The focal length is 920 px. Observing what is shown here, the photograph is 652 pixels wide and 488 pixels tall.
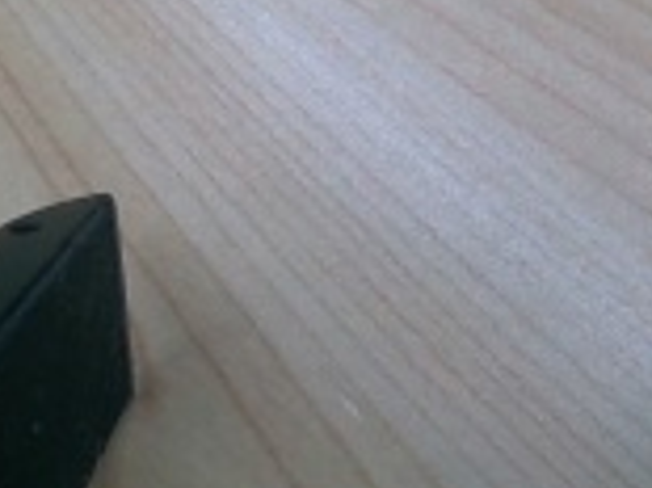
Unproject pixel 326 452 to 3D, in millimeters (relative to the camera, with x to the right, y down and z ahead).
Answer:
(0, 23, 102)

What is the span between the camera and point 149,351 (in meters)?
0.11

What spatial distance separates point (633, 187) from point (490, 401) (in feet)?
0.11

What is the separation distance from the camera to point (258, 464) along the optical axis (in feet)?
0.34

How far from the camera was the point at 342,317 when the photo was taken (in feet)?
0.36

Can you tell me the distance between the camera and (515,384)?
0.342 feet

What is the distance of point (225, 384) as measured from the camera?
106mm

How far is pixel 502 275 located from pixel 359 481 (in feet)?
0.10

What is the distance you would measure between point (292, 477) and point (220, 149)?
4.3cm

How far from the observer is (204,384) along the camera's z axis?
0.11 m

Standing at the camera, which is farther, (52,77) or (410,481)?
(52,77)

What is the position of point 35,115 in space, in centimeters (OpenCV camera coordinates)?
(-3.8, -1.7, 12.3)

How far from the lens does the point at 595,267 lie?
11.0 cm

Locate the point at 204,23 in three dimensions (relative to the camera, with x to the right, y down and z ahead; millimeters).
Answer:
(-17, -31, 128)

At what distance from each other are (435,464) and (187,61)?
6.3cm

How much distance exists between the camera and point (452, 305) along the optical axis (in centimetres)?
10.9

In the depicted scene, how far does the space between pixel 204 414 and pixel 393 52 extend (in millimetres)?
55

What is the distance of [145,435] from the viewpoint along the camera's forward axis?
0.10m

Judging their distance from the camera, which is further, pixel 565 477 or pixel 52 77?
pixel 52 77

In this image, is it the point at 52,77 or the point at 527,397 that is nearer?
the point at 527,397

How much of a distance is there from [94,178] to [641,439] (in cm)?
7.3
